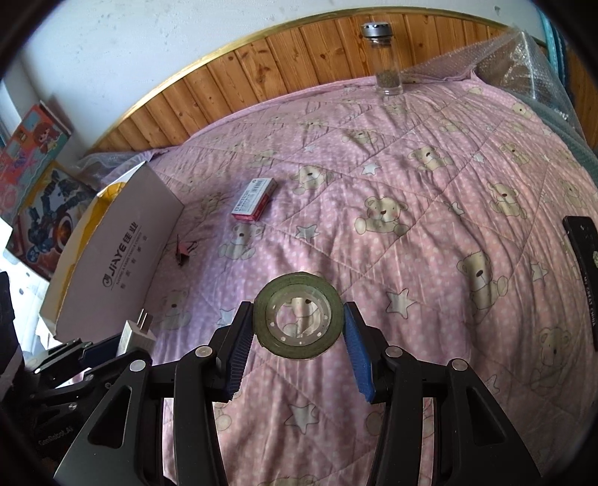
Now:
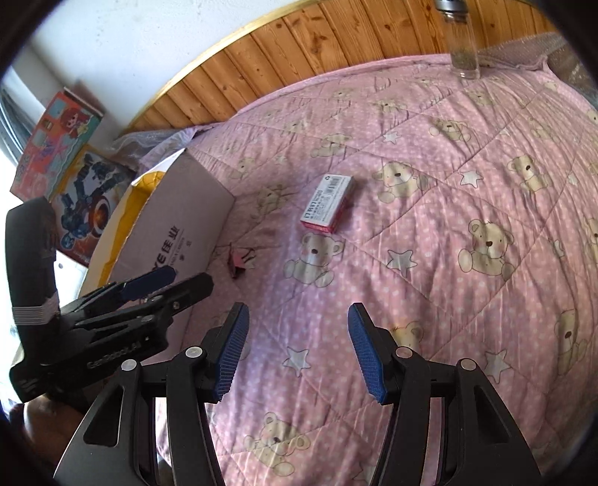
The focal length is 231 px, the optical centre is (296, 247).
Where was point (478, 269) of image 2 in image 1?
[371, 229]
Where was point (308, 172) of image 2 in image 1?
[242, 180]
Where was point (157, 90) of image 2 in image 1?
[122, 113]
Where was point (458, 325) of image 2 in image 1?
[357, 273]
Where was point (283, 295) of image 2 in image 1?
[217, 270]
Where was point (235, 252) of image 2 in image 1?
[181, 245]
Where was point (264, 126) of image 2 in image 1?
[211, 148]
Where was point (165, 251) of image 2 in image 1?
[126, 241]
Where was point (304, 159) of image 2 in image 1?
[240, 171]
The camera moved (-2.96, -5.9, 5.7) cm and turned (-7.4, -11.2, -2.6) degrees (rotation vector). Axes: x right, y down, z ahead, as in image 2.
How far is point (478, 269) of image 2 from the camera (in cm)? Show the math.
Same point in image 1: (371, 229)
Lens distortion: too large to triangulate
Depth ≈ 14.7 cm
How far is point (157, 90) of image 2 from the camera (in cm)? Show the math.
Same point in image 1: (122, 113)
Lens distortion: too large to triangulate
Depth ≈ 54.1 cm
